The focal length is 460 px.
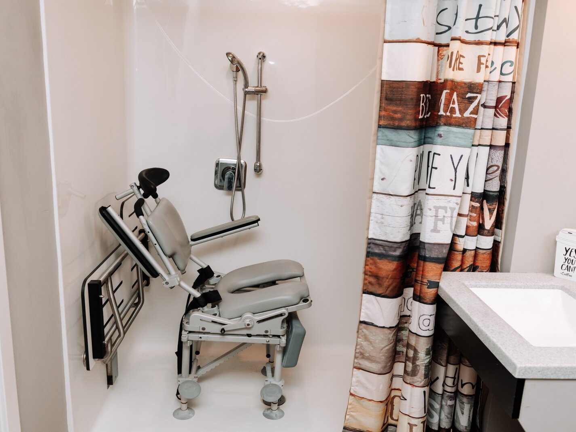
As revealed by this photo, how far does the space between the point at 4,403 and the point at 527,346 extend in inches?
57.1

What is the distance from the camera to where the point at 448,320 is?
1503 millimetres

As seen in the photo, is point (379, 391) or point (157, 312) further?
point (157, 312)

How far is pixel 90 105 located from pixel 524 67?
166 cm

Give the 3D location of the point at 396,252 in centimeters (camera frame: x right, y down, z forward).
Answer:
(37, 12, 156)

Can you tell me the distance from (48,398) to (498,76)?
1883mm

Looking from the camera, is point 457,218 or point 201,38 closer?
point 457,218

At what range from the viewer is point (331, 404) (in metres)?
2.21

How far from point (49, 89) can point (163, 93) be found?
89 centimetres

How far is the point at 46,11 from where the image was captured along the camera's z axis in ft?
4.93

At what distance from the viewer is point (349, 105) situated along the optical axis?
7.94ft

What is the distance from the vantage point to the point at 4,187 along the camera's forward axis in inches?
51.9

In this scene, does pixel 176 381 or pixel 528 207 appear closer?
pixel 528 207

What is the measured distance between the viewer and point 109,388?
2240 mm

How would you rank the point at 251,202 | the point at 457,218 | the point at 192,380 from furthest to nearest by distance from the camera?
the point at 251,202 > the point at 192,380 > the point at 457,218

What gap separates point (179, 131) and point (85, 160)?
2.18 ft

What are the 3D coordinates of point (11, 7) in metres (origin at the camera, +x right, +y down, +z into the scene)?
(-0.79, -0.60, 1.31)

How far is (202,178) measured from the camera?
2.49m

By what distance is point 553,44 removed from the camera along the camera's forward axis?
4.91 ft

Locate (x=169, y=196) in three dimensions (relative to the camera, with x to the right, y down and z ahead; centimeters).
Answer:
(-65, -11, 250)

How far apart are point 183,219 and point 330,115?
0.98 m

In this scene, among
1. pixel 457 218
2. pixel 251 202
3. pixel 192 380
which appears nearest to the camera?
pixel 457 218

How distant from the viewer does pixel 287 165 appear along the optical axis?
8.16 ft
